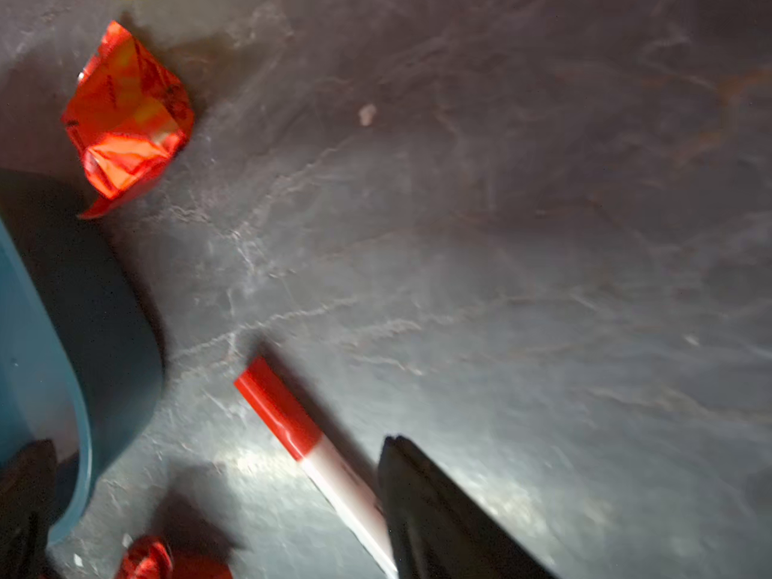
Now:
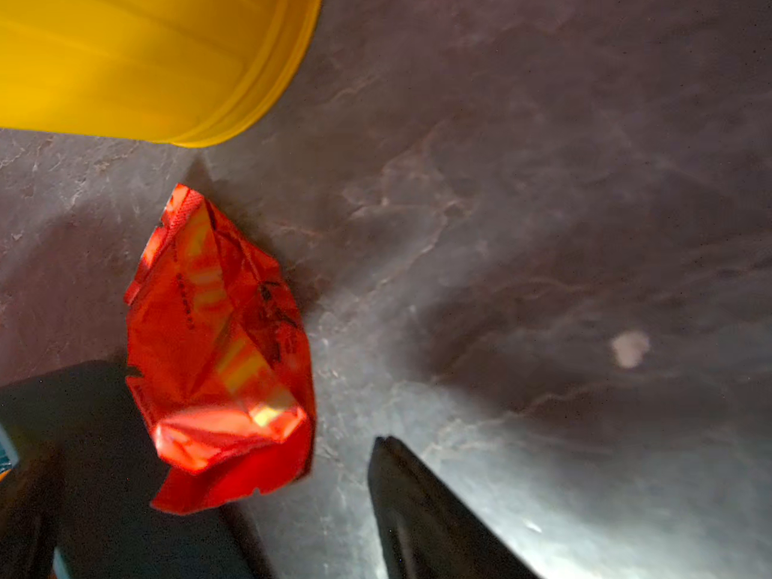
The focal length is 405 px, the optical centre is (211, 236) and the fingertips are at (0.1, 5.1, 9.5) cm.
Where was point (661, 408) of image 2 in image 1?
[377, 146]
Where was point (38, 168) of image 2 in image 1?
out of view
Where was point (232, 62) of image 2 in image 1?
out of view
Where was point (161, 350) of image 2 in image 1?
[93, 114]
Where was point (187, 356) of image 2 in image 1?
[111, 115]
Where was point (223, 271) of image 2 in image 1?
[141, 81]
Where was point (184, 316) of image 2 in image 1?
[110, 102]
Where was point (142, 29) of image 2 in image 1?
out of view
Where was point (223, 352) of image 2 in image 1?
[136, 107]
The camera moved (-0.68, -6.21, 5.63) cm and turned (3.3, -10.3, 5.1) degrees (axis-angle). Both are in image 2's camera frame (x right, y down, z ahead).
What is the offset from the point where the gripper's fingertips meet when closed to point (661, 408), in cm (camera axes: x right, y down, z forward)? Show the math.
Same point in image 1: (377, 146)
Lens distortion: small
Corrected for the turn = (377, 146) rotated by (-3.3, 10.3, -5.1) degrees = (458, 144)
Parallax in y = 144 − 408 = -264 px
Pixels from centre = 144 − 236 = -92 px
Depth = (focal length × move down − pixels from centre × move ahead) / parallax = (405 × (-6.21) − (-92) × 5.63) / (-264) = (-2515.05 − (-517.96)) / (-264) = -1997.09 / (-264) = 7.6 cm
Right of the camera ≈ 8.5 cm
Down from the camera ≈ 3.0 cm
From the fingertips = (right, down, depth) − fingertips = (8.5, 3.0, 7.6) − (0.1, 5.1, 9.5) = (8.4, -2.1, -1.9) cm
Would closing now pinch that exact spot? no
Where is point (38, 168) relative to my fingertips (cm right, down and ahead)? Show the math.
Same point in image 1: out of view, so can't triangulate
Estimated depth ≈ 21.7 cm
Right of the camera ≈ -9.2 cm
Down from the camera ≈ -3.4 cm
From the fingertips = (right, down, depth) − fingertips = (-9.2, -3.4, 21.7) − (0.1, 5.1, 9.5) = (-9.3, -8.5, 12.2) cm
Would closing now pinch that exact spot? no
